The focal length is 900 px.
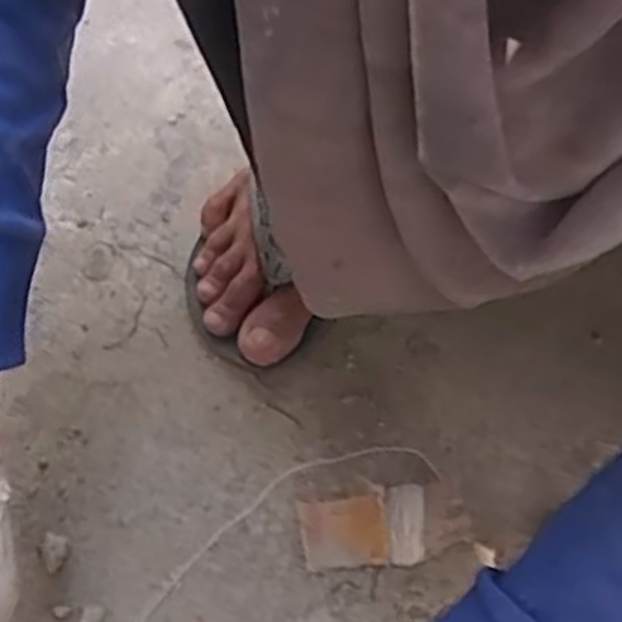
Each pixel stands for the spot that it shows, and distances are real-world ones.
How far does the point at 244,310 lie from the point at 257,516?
126 mm

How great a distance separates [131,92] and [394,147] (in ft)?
1.41

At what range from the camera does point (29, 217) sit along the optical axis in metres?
0.39

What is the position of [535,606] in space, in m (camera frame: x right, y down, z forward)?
(0.078, 0.103, 0.323)

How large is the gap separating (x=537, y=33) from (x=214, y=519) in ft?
1.27

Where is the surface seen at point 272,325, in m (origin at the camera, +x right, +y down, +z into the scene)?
(-0.024, 0.008, 0.567)

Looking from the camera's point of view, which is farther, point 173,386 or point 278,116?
point 173,386

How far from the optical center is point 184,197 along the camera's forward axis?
0.64 metres

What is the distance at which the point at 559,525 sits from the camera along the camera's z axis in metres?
0.34

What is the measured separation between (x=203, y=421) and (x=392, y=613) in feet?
0.53

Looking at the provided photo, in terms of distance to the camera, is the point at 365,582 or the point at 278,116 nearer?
the point at 278,116

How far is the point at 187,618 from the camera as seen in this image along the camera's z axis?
1.695 feet

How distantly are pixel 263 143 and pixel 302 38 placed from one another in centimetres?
5.1

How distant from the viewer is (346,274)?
375 mm

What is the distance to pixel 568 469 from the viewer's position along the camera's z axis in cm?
56.3

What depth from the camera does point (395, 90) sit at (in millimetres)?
269

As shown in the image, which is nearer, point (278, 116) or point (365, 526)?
point (278, 116)

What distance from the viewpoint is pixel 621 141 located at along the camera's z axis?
0.833 ft

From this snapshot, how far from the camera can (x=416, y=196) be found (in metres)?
0.31

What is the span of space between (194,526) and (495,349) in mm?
219

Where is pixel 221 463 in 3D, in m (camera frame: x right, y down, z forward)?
(-0.055, 0.093, 0.556)
